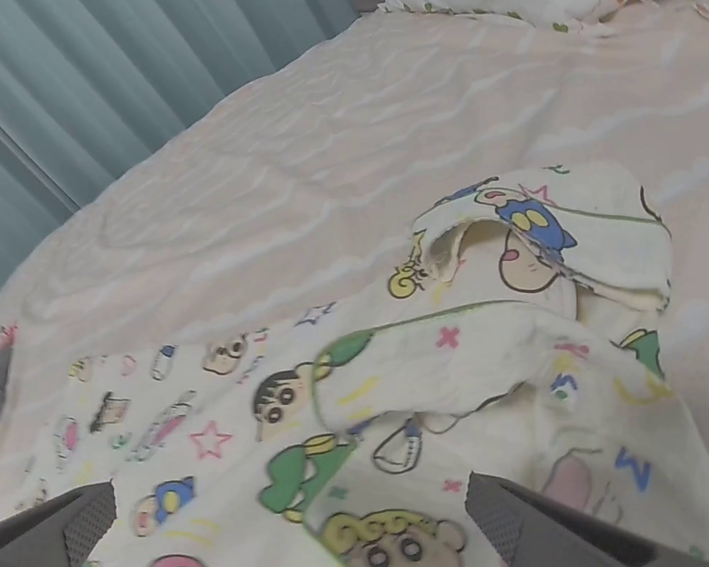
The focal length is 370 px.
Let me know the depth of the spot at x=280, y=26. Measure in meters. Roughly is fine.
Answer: 1.11 meters.
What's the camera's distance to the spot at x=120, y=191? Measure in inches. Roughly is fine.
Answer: Depth: 34 inches.
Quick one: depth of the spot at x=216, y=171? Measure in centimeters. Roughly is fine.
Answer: The depth is 56 centimeters.
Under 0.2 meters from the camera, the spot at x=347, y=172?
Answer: No
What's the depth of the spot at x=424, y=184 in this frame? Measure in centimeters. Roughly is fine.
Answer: 30 centimeters, roughly.
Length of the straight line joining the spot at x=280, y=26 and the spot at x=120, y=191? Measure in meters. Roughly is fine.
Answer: approx 0.79 meters
